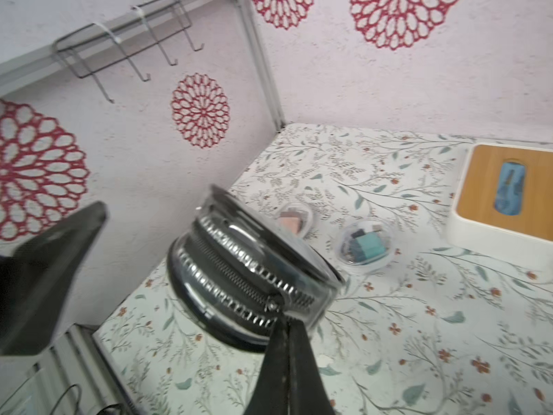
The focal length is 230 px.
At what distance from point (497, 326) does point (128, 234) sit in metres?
0.670

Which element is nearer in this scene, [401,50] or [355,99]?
[401,50]

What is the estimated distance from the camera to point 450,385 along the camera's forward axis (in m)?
0.260

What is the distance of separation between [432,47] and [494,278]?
427mm

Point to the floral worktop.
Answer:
(462, 341)

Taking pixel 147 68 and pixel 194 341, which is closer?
pixel 194 341

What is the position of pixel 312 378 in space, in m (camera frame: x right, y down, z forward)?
(0.010, 0.045, 0.066)

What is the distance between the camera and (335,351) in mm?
320

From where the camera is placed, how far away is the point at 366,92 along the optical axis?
0.593m

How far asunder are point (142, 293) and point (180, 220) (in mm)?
190

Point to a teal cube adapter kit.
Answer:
(366, 246)

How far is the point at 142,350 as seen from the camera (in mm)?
415

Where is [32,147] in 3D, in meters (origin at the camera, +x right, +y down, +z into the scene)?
(-0.398, -0.092, 0.399)

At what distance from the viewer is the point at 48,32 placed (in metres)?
0.379

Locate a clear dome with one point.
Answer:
[389, 236]

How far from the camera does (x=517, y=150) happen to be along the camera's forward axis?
359 mm

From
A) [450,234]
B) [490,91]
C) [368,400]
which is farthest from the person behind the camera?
[490,91]

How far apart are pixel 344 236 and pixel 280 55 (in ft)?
1.772

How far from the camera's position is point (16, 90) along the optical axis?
1.159 ft

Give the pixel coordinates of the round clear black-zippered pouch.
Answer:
(247, 280)

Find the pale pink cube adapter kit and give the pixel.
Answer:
[296,223]

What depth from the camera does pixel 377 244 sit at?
0.363m
